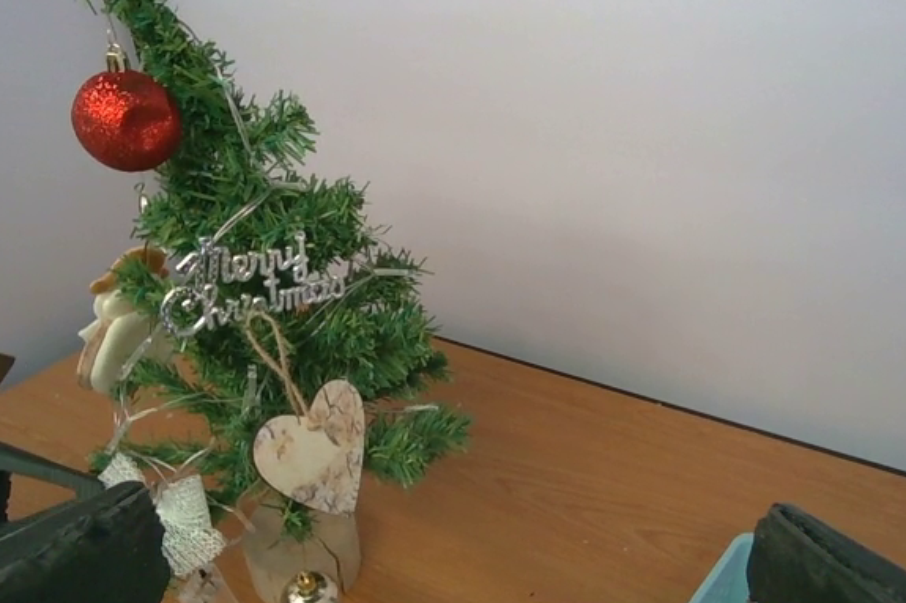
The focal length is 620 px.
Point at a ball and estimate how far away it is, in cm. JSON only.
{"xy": [126, 118], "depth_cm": 29.2}
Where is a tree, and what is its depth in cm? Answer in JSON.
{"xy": [367, 336], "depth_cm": 37.1}
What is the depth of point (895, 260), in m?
0.564
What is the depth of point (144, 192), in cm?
34.1
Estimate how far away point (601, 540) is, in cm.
56.3
